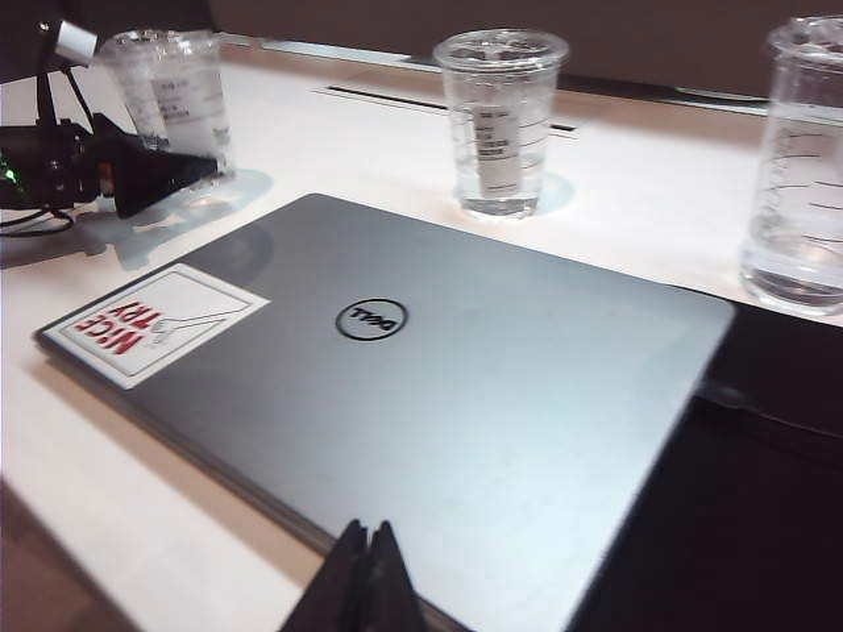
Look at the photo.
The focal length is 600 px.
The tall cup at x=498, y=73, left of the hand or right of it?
right
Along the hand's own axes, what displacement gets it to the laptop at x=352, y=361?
left by 3cm, down by 10cm and forward by 18cm
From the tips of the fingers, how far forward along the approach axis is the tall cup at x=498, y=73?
about 36cm
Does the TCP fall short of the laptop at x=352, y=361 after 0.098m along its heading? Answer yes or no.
yes
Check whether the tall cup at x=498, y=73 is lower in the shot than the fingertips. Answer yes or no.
no
